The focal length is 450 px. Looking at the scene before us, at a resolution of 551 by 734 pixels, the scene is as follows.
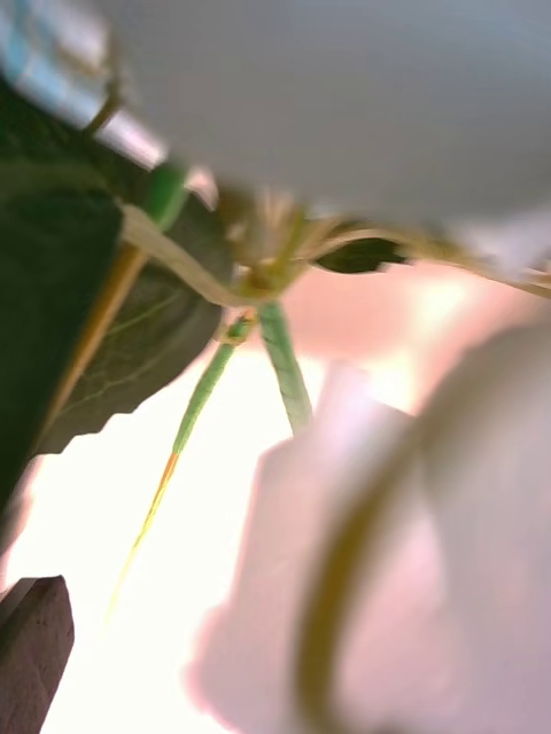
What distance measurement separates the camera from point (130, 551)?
185mm

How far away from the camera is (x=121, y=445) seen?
0.163 m

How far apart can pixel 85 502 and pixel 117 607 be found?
0.197ft

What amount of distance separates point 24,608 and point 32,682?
0.048ft

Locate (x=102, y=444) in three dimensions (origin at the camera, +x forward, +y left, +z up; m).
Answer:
(0.163, 0.062, -0.028)

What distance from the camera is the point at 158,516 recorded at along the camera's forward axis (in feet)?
0.579

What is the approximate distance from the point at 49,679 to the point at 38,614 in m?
0.018

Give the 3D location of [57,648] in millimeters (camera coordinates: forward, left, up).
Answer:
(98, 47, -62)

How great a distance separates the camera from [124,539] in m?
0.183

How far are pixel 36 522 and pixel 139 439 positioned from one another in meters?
0.064

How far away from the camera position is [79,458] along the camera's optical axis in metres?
0.166

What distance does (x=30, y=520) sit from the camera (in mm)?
181

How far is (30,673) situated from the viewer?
0.086m

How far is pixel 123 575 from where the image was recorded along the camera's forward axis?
192 millimetres
